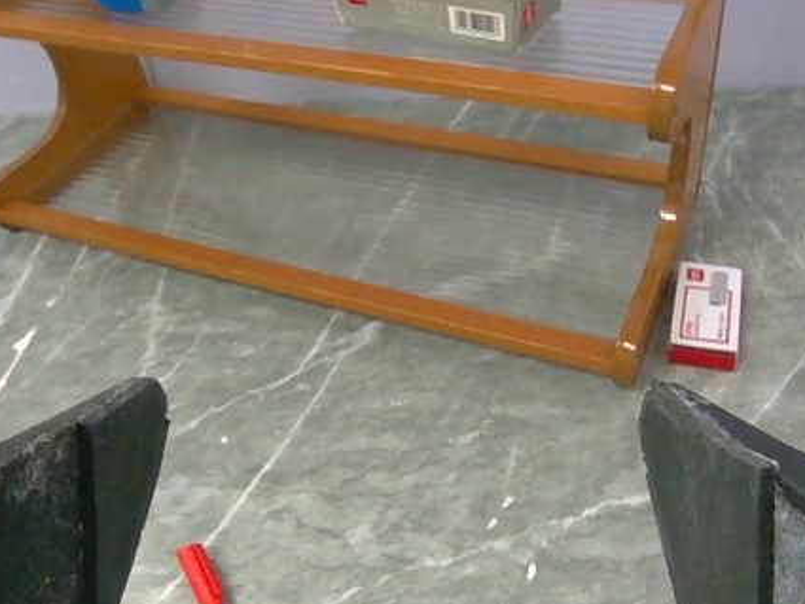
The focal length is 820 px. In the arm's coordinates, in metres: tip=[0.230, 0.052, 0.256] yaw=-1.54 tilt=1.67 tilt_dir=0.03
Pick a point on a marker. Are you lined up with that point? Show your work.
Marker: at (192, 555)
Spot straight below the gripper: below the picture
Offset right in the picture ≈ -0.140 m
Offset up in the picture ≈ 0.106 m
Picture right, in the arm's axes = (cos(yaw), sin(yaw)) = (cos(-1.54), sin(-1.54)) = (0.031, -1.000)
Picture up, in the arm's axes = (-sin(yaw), cos(yaw)) = (1.000, 0.031)
Move = offset right · picture right + offset up · picture up = -0.140 · (0.031, -1.000) + 0.106 · (1.000, 0.031) = (0.102, 0.143) m
New position = tip + move = (0.230, 0.052) + (0.102, 0.143) = (0.332, 0.195) m
Length of the move = √(0.102² + 0.143²) = 0.176 m
Lined up (within 0.02 m)? 0.176 ≥ 0.02, so no
